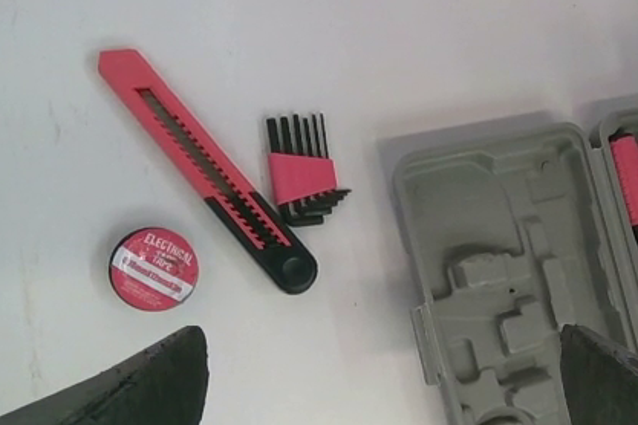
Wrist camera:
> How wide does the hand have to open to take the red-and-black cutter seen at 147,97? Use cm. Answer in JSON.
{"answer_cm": 2.2}
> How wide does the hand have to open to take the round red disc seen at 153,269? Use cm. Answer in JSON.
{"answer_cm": 4.2}
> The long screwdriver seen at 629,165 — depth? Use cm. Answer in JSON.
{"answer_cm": 35.5}
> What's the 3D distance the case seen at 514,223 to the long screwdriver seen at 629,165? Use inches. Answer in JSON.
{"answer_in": 3.1}
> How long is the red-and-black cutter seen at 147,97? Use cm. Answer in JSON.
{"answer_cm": 16.0}
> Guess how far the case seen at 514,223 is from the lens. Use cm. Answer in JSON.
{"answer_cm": 35.0}
